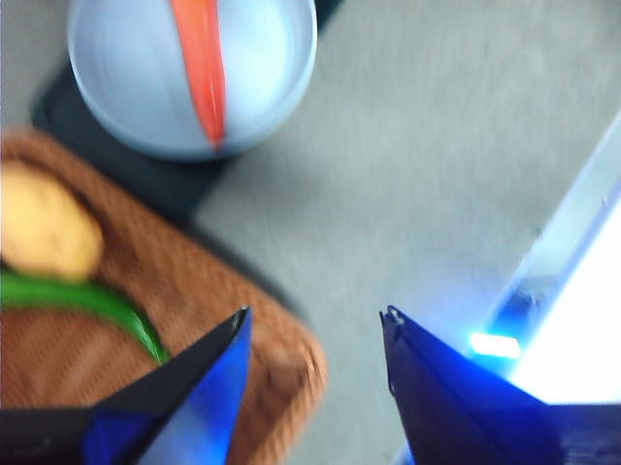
In the left-right direction, how far is the wicker basket @ <63, 358> from the fingers?
Options: 20.1 cm to the right | 20.1 cm to the left
=> 20.1 cm to the left
By how much should the gripper move forward to bring its tips level with the wicker basket @ <63, 358>?
Options: 17.9 cm | 48.9 cm | 29.6 cm
=> 17.9 cm
State the distance between the gripper fingertips and the green pepper @ <22, 291>.
Options: 29.3 cm | 43.9 cm
=> 29.3 cm
How much up or down, in tool terms, separates the jaws' aim from the wicker basket @ <63, 358>?
Options: 14.5 cm up | 14.5 cm down
=> 14.5 cm down
